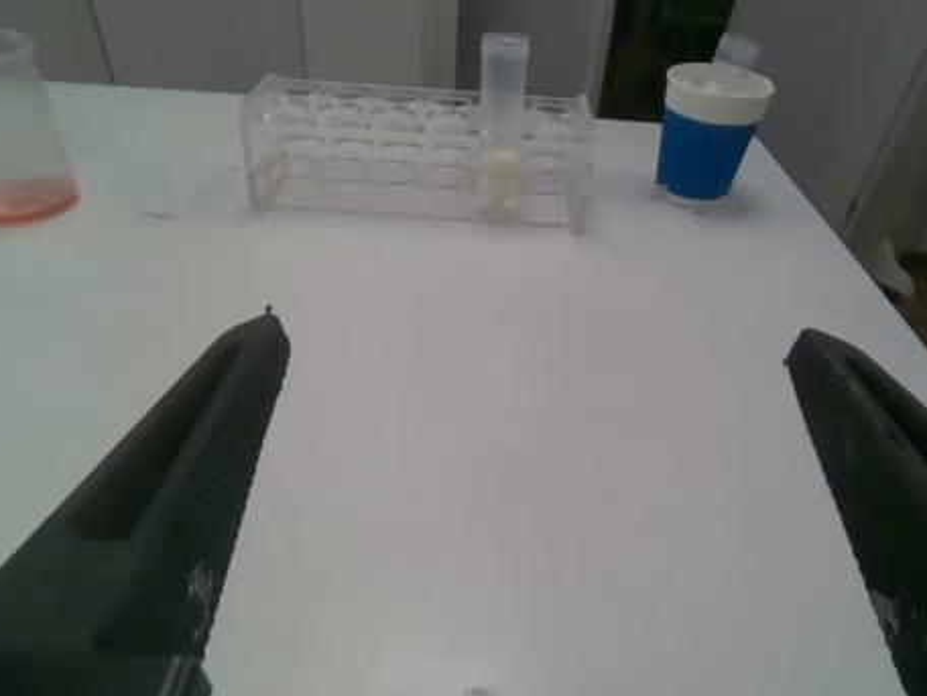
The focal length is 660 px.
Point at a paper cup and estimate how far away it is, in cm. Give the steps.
Pixel: (716, 108)
Endpoints: (663, 129), (748, 138)
Apparent size = √((748 − 663)² + (138 − 129)²) = 85 px
Physical size ≈ 6.1 cm
Depth = focal length × physical size ÷ apparent size = 660 × 6.1 ÷ 85 = 47.4 cm
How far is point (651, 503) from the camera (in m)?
0.29
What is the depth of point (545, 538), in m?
0.27
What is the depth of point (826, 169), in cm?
153.3
